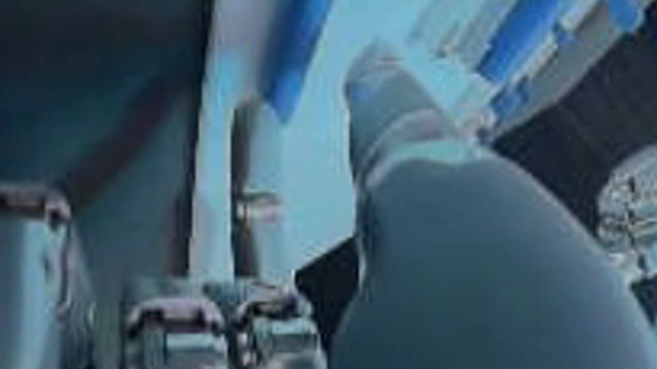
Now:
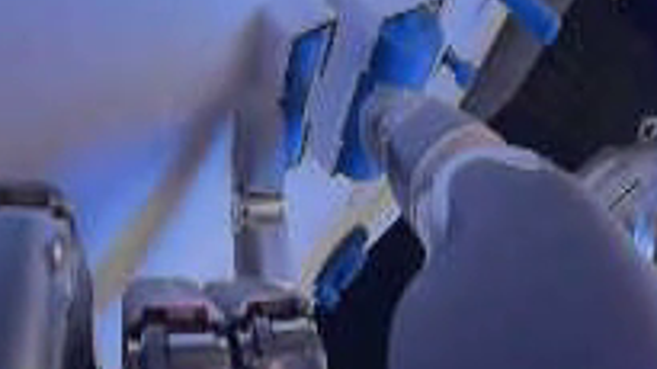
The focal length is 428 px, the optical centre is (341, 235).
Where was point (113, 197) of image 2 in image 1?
[363, 2]
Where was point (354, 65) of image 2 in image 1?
out of view
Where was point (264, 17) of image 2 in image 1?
out of view
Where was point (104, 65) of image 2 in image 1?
out of view
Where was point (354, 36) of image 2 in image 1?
out of view
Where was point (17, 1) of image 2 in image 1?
out of view
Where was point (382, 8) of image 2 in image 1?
out of view
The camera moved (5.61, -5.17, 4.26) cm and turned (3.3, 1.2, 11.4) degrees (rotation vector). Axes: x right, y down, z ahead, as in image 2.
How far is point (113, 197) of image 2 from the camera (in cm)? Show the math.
Same point in image 1: (363, 2)
Lens distortion: too large to triangulate
Depth by eye ≈ 11.0 cm
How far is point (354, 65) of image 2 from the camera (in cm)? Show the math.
Same point in image 1: out of view, so can't triangulate
Depth by eye ≈ 13.8 cm
